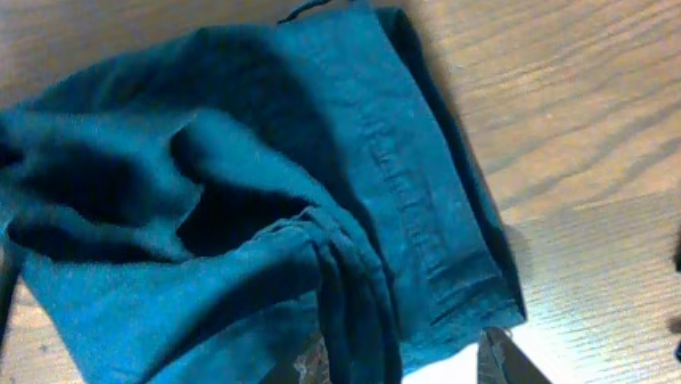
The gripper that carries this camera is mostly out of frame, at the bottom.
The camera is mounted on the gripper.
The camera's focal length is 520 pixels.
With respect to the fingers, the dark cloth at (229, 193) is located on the left.
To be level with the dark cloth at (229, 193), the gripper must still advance 7.6 in.
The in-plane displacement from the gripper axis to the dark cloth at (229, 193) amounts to 3.9 in left and 2.3 in down.
